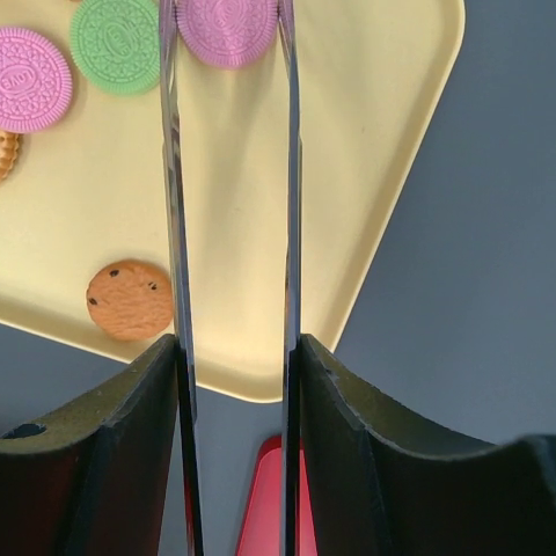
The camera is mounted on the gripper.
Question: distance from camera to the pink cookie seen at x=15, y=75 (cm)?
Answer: The camera is 19.3 cm from the pink cookie seen at x=15, y=75.

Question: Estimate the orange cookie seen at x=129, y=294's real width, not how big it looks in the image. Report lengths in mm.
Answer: Just about 42 mm.

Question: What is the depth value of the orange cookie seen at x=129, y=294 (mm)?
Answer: About 223 mm from the camera.

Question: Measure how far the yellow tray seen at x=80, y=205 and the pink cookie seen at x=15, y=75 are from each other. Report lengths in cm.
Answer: roughly 6.1 cm

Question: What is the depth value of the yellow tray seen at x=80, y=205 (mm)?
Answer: Somewhere near 218 mm.

